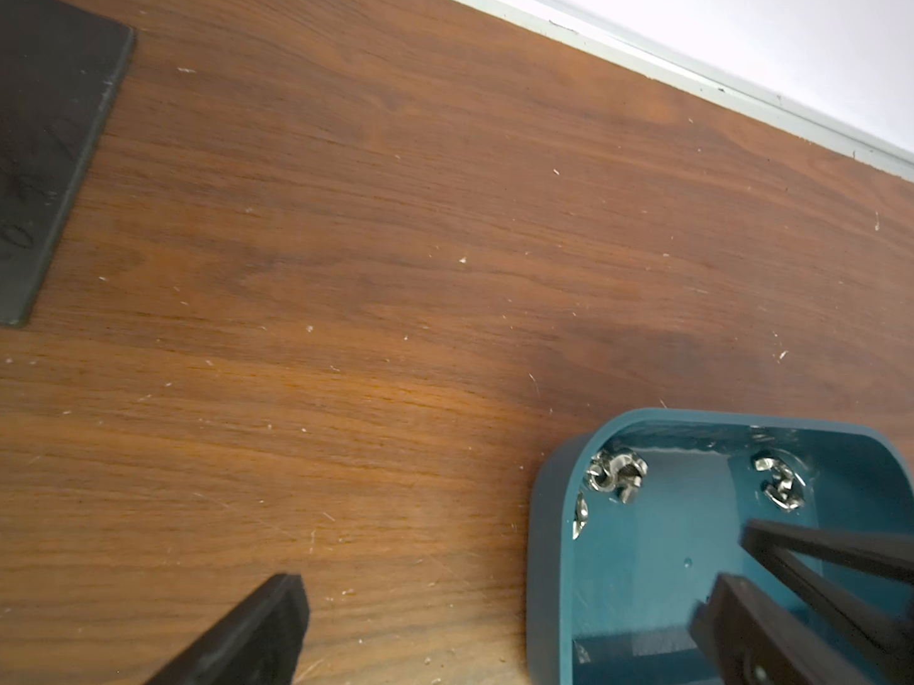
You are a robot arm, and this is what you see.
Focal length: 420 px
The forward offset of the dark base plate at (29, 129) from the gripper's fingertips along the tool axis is 14.6 cm.
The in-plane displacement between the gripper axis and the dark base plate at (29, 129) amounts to 21.0 cm to the left and 8.3 cm up.
